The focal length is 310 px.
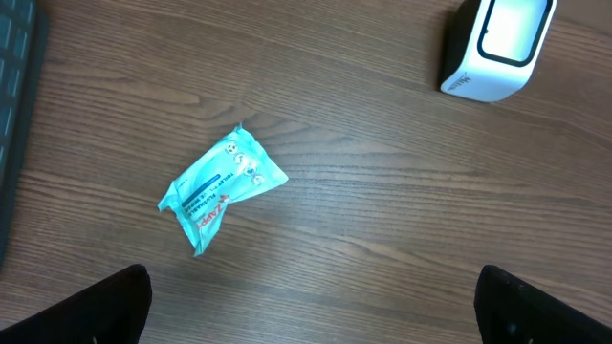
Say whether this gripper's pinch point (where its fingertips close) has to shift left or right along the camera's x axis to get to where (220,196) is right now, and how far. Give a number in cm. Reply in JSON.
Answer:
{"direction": "left", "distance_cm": 9.0}

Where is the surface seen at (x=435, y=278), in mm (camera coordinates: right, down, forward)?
(160, 132, 385)

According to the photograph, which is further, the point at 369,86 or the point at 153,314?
the point at 369,86

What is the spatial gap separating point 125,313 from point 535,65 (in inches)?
21.75

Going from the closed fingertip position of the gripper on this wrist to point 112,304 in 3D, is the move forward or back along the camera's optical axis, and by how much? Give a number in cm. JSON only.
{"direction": "back", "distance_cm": 1.9}

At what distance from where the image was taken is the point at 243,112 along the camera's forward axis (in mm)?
362

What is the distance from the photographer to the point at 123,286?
3.19 inches

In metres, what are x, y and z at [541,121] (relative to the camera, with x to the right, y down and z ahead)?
(0.330, -0.072, 0.432)

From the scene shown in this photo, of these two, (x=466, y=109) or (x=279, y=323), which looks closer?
(x=279, y=323)

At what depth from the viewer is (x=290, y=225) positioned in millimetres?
360

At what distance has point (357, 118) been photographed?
0.385 m

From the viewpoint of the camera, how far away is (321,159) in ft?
1.224

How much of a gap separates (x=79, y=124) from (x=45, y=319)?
341 millimetres

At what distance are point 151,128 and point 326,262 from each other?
25.0cm

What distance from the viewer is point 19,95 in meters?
0.301

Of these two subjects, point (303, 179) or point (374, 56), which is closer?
point (303, 179)

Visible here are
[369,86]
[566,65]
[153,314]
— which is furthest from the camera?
[566,65]

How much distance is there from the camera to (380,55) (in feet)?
1.307

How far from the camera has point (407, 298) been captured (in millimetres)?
376

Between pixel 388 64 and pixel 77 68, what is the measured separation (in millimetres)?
362

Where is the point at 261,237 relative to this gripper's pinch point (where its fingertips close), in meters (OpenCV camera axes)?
(-0.051, 0.040, 0.258)

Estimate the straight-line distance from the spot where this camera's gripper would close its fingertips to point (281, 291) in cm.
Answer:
27.7

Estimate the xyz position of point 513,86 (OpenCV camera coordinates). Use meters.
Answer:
(0.242, -0.101, 0.362)

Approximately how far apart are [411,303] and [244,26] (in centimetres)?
39.2

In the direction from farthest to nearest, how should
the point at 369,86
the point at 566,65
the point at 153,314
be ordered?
1. the point at 566,65
2. the point at 369,86
3. the point at 153,314

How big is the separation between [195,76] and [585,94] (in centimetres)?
54.4

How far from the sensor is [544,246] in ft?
1.363
